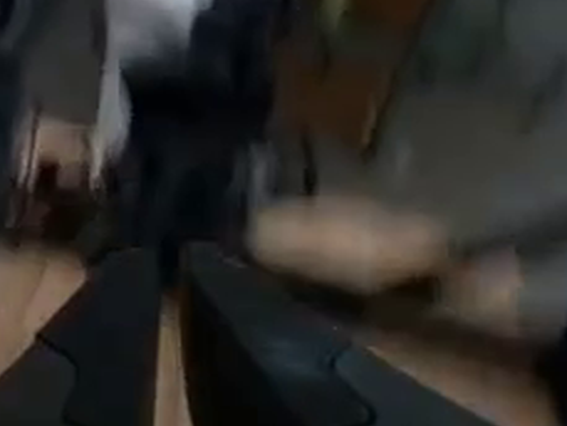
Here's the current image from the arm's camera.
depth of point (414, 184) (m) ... 2.724
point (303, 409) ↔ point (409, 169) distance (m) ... 2.750
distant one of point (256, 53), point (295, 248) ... point (295, 248)
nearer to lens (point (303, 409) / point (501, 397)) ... point (303, 409)
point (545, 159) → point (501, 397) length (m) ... 2.416
